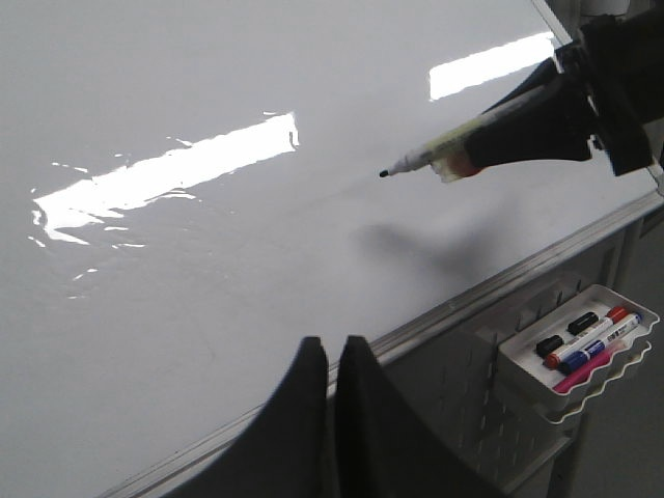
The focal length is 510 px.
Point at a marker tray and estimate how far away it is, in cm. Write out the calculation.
Position in the image: (524, 384)
Opposite edges: (549, 313), (601, 394)
Span in the image = sqrt((601 - 549)^2 + (394 - 313)^2) = 96 px
True span ≈ 10.7 cm
Distance from the camera = focal length * true span / span in the image = 510 * 10.7 / 96 = 56.8 cm
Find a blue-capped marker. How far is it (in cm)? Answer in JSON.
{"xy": [630, 322], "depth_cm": 62.6}
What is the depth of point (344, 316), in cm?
38.0
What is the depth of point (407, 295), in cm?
40.6
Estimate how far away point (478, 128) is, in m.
0.336
